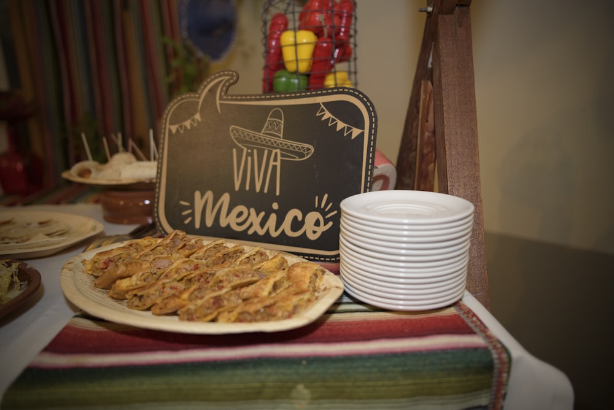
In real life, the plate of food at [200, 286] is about 34.9 centimeters long.
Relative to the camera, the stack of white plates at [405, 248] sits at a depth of 50.4 centimeters.
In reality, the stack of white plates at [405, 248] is 14.8 centimeters wide.
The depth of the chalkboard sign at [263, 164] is 74.7 centimeters.
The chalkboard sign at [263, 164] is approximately 29.1 centimeters in width.
